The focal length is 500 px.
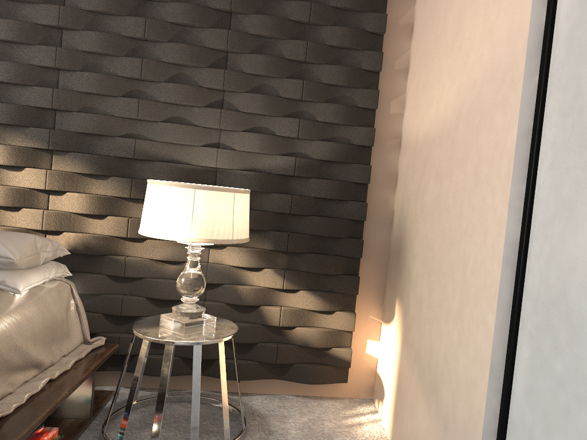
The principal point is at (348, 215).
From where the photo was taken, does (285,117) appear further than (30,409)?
Yes

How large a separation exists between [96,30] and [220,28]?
1.97 ft

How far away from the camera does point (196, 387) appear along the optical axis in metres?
2.04

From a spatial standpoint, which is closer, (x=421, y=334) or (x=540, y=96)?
(x=540, y=96)

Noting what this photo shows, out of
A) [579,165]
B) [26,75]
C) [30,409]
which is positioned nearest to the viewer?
[579,165]

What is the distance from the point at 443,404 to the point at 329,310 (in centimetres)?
111

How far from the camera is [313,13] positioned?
2.59 metres

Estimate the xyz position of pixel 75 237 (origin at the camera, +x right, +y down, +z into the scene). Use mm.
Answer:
(-1353, 111, 2499)

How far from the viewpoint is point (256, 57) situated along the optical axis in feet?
8.43

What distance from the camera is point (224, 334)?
217 centimetres

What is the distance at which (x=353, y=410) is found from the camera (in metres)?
2.66

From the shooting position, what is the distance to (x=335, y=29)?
8.58 ft

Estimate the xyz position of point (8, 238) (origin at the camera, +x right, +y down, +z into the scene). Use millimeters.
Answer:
(-1452, 98, 2152)

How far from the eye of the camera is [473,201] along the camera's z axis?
1.58 metres

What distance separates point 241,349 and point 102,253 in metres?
0.86

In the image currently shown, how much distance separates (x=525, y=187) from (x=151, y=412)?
2037 mm

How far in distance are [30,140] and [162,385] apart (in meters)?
1.40

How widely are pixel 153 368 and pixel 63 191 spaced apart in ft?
3.27

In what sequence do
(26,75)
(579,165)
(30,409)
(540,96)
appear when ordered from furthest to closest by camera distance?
(26,75), (30,409), (540,96), (579,165)

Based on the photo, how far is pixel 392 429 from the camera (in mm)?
2313

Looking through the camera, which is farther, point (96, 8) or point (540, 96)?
point (96, 8)

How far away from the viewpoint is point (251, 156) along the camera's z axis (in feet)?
8.61

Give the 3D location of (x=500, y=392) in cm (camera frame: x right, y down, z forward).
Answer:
(41, 47, 135)
